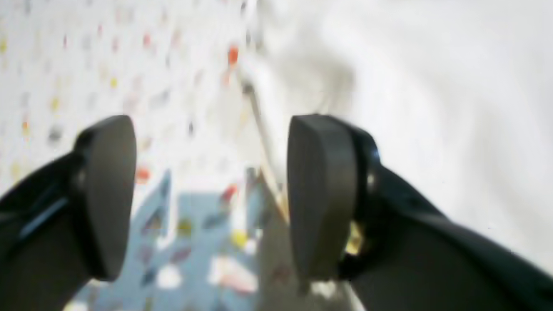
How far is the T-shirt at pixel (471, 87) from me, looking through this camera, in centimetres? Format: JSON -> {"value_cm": 26.0}
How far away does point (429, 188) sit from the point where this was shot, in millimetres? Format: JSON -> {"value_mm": 243}
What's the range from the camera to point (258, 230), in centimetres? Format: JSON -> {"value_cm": 24.5}
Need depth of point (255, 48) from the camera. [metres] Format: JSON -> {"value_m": 0.287}
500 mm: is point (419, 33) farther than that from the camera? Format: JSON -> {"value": false}
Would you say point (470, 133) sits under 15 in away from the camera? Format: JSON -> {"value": true}
